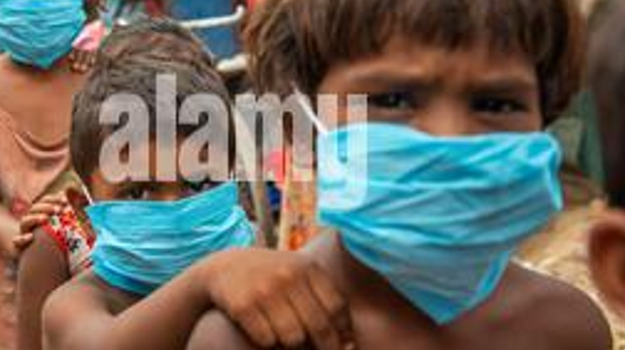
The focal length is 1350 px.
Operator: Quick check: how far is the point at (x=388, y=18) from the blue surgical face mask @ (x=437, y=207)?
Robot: 12.6 centimeters
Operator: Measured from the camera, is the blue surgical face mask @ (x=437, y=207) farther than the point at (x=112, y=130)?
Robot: No
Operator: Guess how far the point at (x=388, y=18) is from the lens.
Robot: 84.9 centimeters
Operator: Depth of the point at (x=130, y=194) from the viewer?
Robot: 108.6 centimeters
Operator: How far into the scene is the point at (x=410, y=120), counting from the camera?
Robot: 83.6 centimeters
